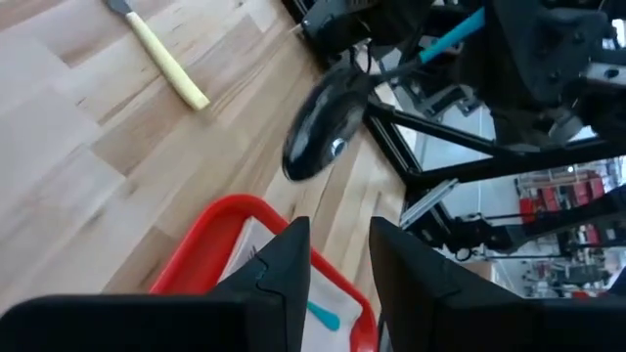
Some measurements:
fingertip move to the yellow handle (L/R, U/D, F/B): Left by 0.142 metres; up by 0.025 metres; forward by 0.249 metres
